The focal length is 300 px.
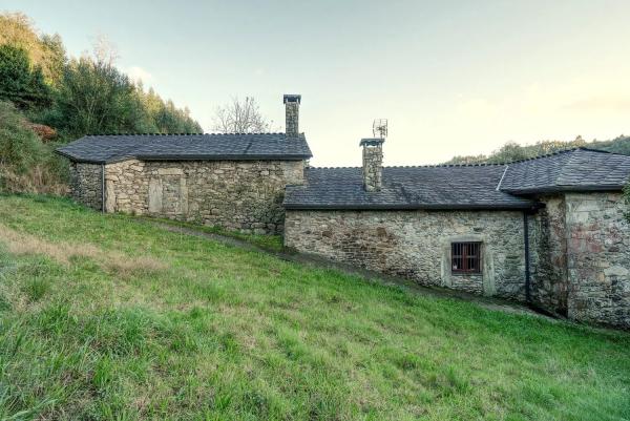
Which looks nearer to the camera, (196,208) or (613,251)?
(613,251)

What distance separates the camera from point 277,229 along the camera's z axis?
12484mm

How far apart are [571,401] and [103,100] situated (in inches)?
1105

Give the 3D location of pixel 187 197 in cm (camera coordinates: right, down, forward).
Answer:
(-542, -54, 1259)

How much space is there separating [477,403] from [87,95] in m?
27.7

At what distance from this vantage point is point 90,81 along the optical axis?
21.4 meters

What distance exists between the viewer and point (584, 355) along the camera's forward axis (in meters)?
6.15

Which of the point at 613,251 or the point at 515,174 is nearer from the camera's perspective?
the point at 613,251

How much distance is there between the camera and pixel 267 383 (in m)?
3.03

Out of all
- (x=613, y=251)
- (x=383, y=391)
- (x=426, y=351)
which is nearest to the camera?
(x=383, y=391)

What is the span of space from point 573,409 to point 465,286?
6.88 metres

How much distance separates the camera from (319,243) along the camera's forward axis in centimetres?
1065

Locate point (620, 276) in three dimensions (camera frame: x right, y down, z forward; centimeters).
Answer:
(889, 193, 865)

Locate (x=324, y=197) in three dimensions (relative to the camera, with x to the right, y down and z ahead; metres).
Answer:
(0.37, -0.47, 10.98)

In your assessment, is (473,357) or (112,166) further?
(112,166)

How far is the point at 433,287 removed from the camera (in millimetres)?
10227

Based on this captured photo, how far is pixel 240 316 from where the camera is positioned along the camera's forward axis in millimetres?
4605

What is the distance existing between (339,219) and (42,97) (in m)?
28.0

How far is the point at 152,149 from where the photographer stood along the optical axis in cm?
1303

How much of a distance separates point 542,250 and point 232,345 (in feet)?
35.1

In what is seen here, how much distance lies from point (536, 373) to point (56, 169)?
2103cm

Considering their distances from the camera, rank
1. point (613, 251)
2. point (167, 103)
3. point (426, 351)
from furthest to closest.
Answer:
1. point (167, 103)
2. point (613, 251)
3. point (426, 351)

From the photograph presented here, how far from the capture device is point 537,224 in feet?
33.5
